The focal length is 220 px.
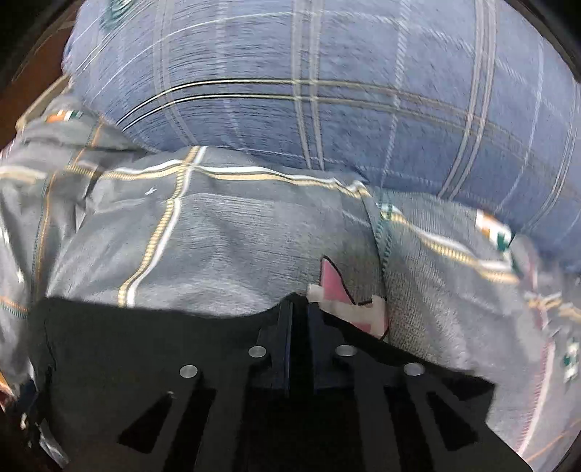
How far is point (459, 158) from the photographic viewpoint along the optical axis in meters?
0.167

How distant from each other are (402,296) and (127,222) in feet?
0.793

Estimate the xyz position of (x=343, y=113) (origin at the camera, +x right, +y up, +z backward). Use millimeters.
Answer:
(42, 122, -170)

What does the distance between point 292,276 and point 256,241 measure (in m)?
0.036

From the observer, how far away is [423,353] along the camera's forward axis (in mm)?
117

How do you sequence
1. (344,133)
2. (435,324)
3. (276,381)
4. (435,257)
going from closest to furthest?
(276,381) < (435,324) < (435,257) < (344,133)

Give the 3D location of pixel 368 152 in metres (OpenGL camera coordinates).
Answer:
(0.071, 0.096, -0.197)

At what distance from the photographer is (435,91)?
128 millimetres

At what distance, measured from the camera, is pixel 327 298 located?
13.5 centimetres

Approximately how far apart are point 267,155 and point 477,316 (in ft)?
0.826

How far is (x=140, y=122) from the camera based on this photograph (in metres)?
0.203

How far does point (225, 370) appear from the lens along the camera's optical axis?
0.209 ft

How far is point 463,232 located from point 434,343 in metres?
0.122

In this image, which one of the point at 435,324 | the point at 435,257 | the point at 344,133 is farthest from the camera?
the point at 344,133

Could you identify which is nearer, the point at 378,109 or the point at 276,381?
the point at 276,381

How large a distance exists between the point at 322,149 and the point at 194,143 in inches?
5.91

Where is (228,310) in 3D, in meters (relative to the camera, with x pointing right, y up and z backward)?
(-0.041, -0.037, -0.128)

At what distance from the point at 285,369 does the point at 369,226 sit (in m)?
0.129

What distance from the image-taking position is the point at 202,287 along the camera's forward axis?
135 mm

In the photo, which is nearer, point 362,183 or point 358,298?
point 358,298

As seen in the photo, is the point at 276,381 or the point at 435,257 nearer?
the point at 276,381

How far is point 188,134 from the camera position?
0.214 meters

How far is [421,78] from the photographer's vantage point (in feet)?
0.409
